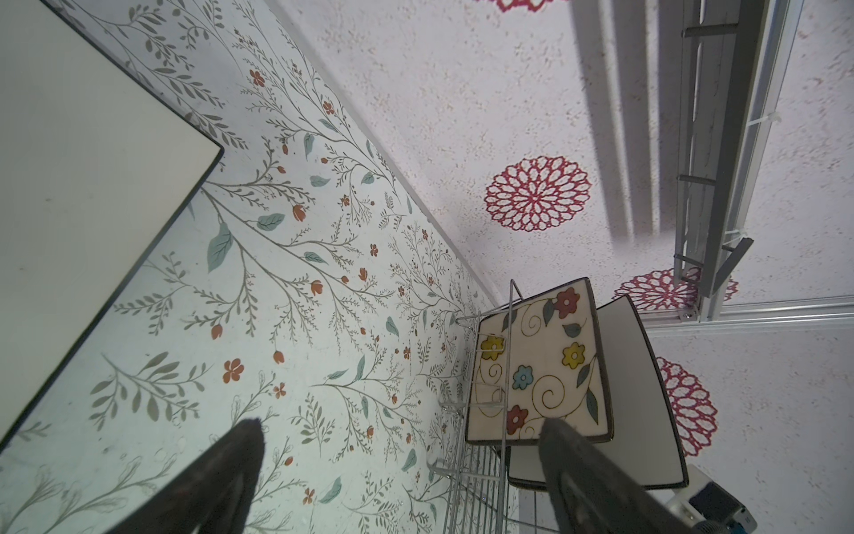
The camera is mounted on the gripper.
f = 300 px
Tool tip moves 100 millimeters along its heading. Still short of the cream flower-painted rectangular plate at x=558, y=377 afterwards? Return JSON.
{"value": true}
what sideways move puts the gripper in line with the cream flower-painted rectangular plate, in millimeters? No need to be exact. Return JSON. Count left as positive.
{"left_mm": -208}
